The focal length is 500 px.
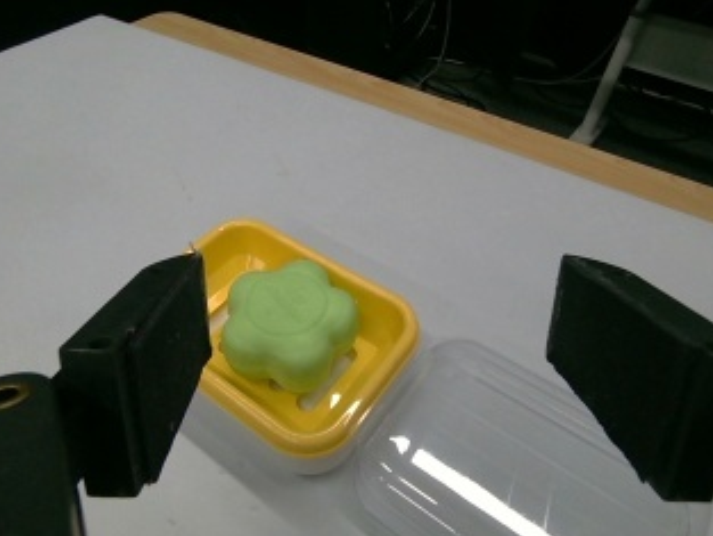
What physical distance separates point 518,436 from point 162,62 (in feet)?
1.514

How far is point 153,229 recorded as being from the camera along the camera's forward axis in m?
0.324

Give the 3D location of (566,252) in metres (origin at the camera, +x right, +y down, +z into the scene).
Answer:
(0.134, -0.010, 0.324)

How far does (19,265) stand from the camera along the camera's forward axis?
0.297 meters

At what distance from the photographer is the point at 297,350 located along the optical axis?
0.703 ft

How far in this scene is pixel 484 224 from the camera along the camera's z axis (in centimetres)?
33.9

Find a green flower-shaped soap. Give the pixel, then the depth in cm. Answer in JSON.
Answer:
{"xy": [290, 325], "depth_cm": 22.0}

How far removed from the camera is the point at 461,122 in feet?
1.494

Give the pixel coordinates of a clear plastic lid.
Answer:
(515,448)

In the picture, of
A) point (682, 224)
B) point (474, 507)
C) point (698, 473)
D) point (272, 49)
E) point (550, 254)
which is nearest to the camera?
point (698, 473)

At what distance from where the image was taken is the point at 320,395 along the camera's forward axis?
0.237 metres

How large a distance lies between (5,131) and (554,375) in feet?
1.468

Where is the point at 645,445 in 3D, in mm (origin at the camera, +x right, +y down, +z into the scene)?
(43, 27, 75)

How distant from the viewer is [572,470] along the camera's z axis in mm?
227

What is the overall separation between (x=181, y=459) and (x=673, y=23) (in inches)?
64.04

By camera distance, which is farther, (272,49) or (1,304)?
(272,49)

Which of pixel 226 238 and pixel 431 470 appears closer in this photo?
pixel 431 470

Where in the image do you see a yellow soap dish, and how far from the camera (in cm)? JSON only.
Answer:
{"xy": [390, 370], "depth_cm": 22.0}

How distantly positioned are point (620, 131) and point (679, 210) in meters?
1.499

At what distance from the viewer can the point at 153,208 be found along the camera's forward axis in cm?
33.8
